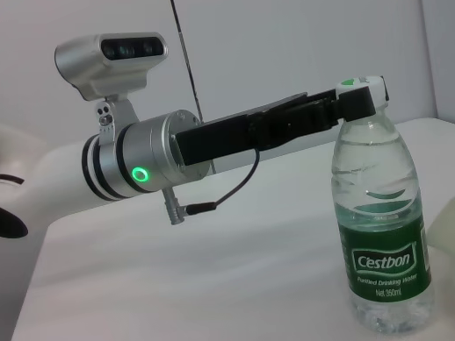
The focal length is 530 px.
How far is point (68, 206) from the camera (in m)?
0.430
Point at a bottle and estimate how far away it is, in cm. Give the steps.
Pixel: (375, 188)
Edges: (335, 213), (420, 198)
Size in pixels = sqrt((420 - 335)**2 + (213 - 198)**2) = 86 px
Actual size ~ 5.7 cm
Depth = focal length * actual size / size in pixels = 530 * 5.7 / 86 = 35.1 cm
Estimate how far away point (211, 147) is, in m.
0.370
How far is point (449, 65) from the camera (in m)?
0.804
